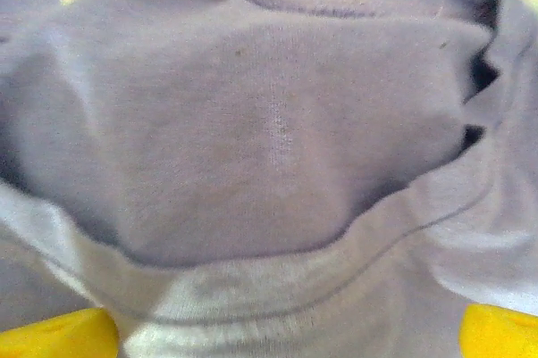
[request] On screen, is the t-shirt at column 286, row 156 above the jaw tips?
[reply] yes
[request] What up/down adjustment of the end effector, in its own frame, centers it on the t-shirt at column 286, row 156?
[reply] 1.0 inches up
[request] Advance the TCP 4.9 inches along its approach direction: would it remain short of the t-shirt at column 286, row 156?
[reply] no
